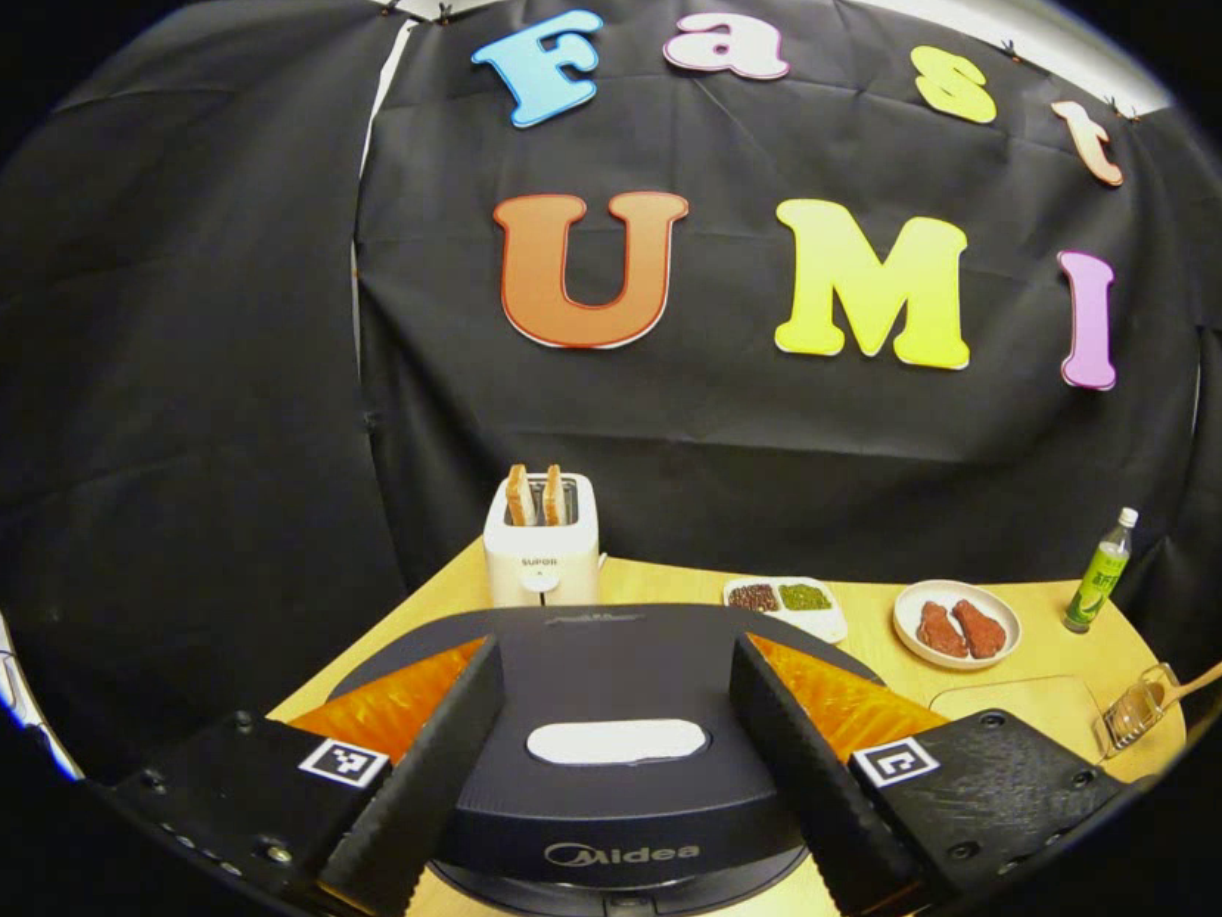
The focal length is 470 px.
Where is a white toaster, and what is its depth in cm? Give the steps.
Location: (543, 549)
Endpoints: (484, 542), (597, 538)
Span in the image = sqrt((597 - 484)**2 + (542 - 538)**2) = 113 px
Real span ~ 11.6 cm
Depth = focal length * real span / span in the image = 470 * 11.6 / 113 = 48.2 cm
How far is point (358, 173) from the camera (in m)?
0.614
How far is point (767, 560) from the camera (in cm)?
74.2
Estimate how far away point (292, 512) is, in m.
0.647
